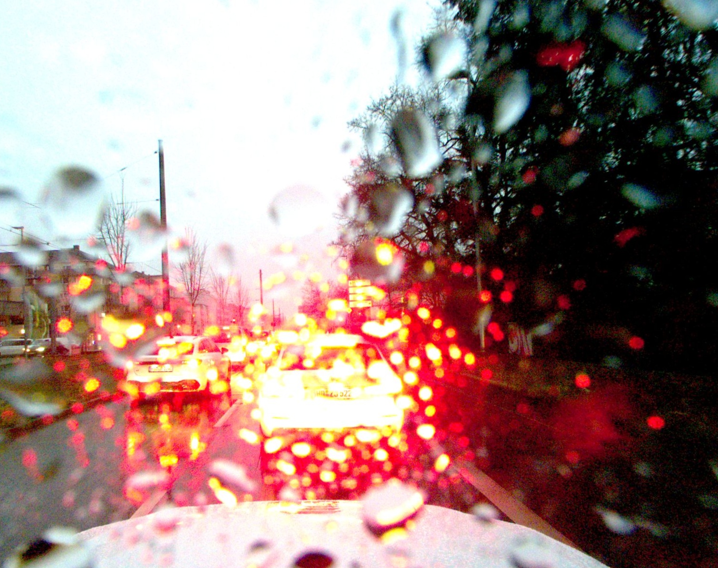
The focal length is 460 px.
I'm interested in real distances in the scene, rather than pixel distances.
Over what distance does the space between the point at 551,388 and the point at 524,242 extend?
295 cm

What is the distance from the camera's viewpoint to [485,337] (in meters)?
13.8

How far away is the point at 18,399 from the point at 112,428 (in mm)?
2355

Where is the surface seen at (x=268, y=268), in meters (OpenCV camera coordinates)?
(-1.27, -0.21, 6.17)

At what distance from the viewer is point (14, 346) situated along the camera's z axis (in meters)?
44.7

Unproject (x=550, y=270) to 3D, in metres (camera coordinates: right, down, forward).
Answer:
(3.93, -0.24, 10.32)

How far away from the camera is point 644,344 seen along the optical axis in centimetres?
841

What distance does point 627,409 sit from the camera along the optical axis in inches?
271

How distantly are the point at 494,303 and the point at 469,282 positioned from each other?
4.15ft

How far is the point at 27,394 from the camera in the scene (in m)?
10.2

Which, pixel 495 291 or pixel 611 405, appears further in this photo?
pixel 495 291

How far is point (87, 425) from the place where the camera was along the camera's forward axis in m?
6.72

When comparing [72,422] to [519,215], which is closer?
[72,422]

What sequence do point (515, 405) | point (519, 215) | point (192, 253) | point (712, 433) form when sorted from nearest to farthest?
point (712, 433), point (515, 405), point (519, 215), point (192, 253)

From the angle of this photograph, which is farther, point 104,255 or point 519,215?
point 104,255

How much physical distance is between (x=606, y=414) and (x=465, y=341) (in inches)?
431

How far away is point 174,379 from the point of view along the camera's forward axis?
911 centimetres

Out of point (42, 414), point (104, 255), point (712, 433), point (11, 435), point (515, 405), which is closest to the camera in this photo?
point (712, 433)

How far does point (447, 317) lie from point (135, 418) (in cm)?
1452

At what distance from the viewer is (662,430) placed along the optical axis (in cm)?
626

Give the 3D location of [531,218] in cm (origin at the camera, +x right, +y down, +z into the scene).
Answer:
(345, -128, 1012)

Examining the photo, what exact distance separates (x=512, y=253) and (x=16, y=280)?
32644mm

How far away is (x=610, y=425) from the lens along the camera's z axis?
6.92 meters
